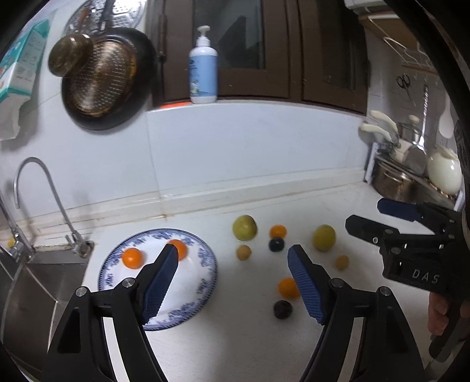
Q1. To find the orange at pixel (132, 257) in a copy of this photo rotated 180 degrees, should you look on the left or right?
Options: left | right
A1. right

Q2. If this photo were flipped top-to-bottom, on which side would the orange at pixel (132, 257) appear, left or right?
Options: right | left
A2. left

